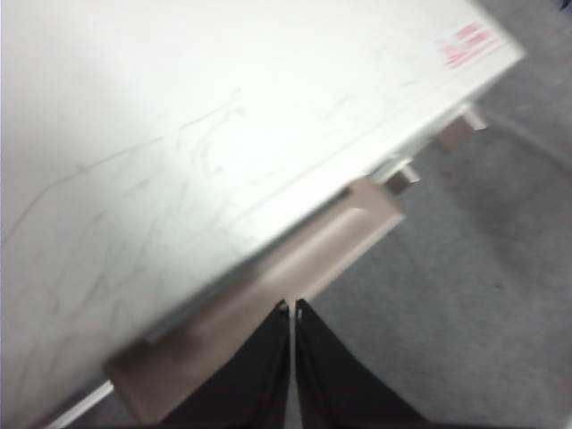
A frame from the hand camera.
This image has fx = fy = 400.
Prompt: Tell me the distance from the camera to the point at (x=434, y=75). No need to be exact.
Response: 22 cm.

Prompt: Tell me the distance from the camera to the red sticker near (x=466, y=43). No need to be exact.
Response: 24 cm.

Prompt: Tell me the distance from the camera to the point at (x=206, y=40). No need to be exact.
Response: 18 cm.

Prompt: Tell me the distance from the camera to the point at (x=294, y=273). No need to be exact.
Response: 16 cm.

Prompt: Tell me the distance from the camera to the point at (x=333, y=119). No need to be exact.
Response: 19 cm.

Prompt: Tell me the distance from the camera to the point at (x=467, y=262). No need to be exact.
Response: 43 cm.

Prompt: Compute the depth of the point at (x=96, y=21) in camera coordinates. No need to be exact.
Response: 17 cm.

